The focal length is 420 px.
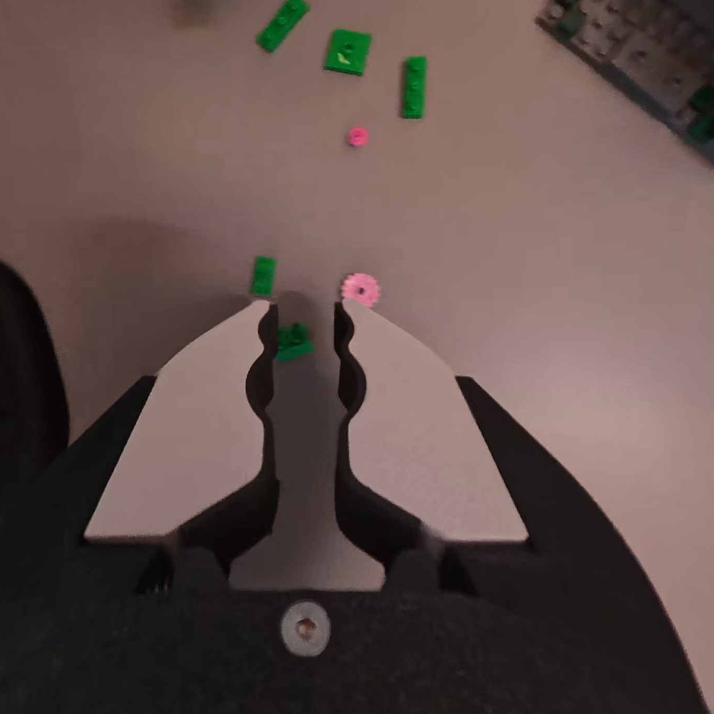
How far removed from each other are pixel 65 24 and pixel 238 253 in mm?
135

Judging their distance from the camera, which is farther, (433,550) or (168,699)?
(433,550)

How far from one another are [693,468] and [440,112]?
0.175 meters

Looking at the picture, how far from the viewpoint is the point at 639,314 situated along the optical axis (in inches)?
7.16

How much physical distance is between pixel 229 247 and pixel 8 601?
149 millimetres

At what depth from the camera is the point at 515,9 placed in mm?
174

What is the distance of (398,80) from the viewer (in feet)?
0.572

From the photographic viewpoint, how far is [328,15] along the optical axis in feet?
0.565

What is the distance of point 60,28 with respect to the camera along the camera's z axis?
6.65 inches

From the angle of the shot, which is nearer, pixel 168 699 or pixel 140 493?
pixel 168 699

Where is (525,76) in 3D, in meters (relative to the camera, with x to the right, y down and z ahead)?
(0.068, -0.116, 0.175)

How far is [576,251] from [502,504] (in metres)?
0.142

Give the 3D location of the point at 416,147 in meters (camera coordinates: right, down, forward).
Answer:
(0.024, -0.089, 0.176)

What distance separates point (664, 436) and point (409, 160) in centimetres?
15.1

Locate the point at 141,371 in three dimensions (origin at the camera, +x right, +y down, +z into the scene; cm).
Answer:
(-9.8, 0.6, 17.9)

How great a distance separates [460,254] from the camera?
179mm

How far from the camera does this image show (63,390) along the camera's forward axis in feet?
0.584

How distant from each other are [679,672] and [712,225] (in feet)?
0.598

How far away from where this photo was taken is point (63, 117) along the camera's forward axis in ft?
0.563

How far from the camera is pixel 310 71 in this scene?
0.569 ft
